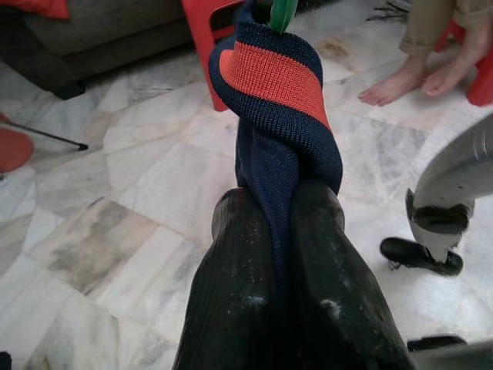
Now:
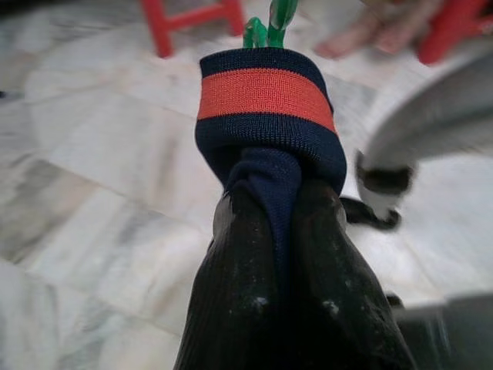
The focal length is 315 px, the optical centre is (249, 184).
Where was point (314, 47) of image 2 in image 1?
[359, 95]
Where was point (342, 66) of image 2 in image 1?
[388, 111]
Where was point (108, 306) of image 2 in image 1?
[164, 340]
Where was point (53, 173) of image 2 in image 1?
[122, 214]
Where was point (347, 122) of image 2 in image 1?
[395, 163]
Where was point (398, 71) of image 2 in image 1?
[447, 113]
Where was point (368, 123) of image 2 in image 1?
[419, 164]
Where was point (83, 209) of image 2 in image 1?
[146, 246]
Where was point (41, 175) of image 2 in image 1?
[112, 215]
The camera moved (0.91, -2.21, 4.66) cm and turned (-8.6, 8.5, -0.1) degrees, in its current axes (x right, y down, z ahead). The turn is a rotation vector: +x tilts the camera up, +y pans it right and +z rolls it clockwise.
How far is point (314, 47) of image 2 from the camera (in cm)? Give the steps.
In image 1: (359, 95)
Lens distortion: small
Corrected for the turn = (359, 95) rotated by (8.6, -8.5, 0.1) degrees = (313, 46)
Shift in x = 313 − 314 = -1 px, too small to triangulate
Estimated depth ≈ 108.3 cm
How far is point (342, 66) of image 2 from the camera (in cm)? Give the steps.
In image 1: (388, 111)
Lens distortion: small
Corrected for the turn = (388, 111) rotated by (8.6, -8.5, 0.1) degrees = (340, 65)
Shift in x = 340 − 342 = -2 px, too small to triangulate
Estimated depth ≈ 105.0 cm
